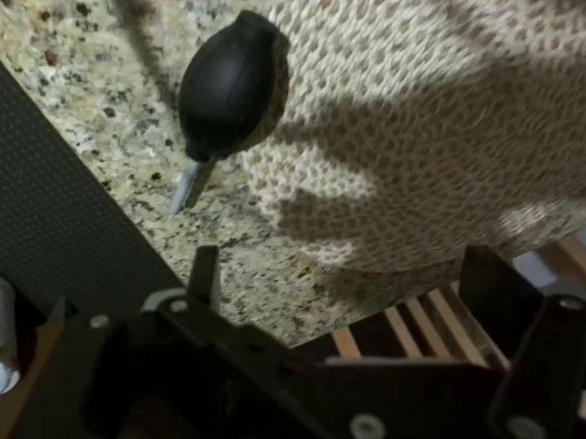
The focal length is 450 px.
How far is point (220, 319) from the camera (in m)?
0.109
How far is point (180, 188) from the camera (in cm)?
32.3
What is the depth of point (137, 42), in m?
0.263
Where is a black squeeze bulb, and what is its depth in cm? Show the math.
Location: (228, 83)
Edges: (179, 99), (254, 130)
Size in pixels = √((254 − 179)² + (130 − 99)²) = 81 px
Actual size ≈ 4.6 cm
Depth = focal length × actual size / size in pixels = 450 × 4.6 / 81 = 25.6 cm
